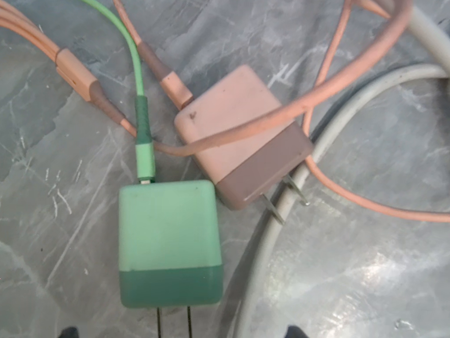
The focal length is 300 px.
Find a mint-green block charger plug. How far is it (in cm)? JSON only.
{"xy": [171, 258], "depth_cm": 11.7}
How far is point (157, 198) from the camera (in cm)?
12.1
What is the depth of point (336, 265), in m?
0.138
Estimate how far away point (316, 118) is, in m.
0.146
